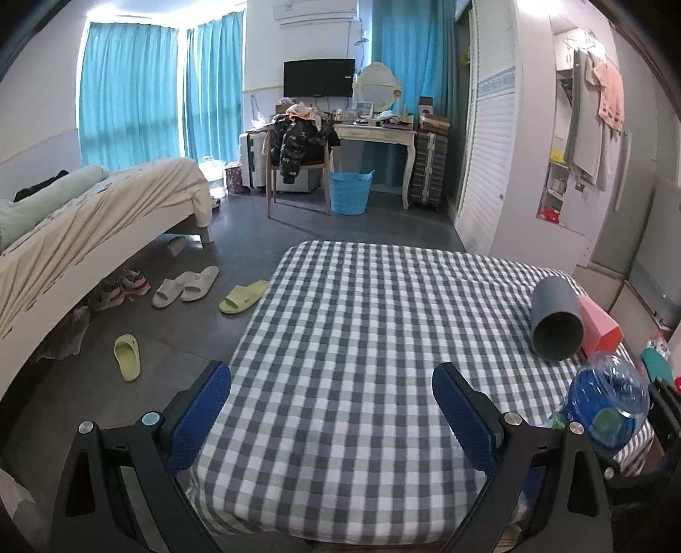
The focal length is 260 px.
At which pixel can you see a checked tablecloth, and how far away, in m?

(361, 340), 0.26 meters

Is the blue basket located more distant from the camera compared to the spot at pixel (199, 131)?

No

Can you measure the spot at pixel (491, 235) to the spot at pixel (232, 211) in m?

1.98 meters

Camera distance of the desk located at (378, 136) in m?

1.92 meters

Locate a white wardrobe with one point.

(493, 128)

